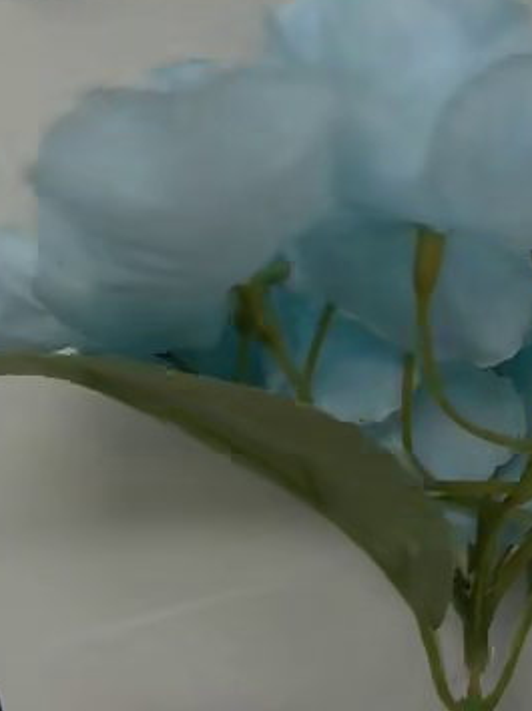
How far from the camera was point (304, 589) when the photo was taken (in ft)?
0.557

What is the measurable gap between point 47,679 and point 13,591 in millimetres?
20

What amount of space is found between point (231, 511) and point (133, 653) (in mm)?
37

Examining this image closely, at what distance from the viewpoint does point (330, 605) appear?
169 millimetres

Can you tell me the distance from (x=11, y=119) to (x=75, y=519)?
0.090 metres

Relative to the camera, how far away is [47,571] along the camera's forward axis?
17.6 cm

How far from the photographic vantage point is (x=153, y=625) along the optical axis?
173 millimetres

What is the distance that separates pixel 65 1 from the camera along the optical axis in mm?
179

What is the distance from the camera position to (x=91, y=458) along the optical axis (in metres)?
0.175

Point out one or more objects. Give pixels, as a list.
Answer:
- big green leaf (245,438)
- pale sky-blue artificial flower (428,183)

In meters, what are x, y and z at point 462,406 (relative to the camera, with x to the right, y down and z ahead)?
(0.038, 0.010, 0.149)

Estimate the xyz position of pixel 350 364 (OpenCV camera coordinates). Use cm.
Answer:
(1.6, 0.2, 15.1)

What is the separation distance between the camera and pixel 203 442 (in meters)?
0.166

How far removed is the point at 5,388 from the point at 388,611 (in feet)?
0.316

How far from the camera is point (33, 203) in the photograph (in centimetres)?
17.9
